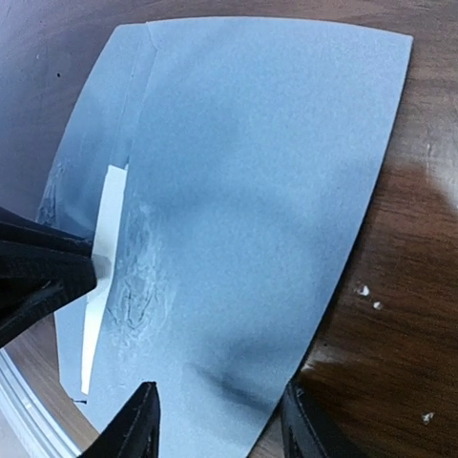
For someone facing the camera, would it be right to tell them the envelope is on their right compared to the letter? no
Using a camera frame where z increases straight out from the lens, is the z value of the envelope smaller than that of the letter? yes
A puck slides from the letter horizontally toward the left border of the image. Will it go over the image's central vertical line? no
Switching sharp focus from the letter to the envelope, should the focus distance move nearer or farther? nearer
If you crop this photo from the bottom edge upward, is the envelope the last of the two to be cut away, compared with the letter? yes
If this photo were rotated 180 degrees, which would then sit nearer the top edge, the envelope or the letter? the letter
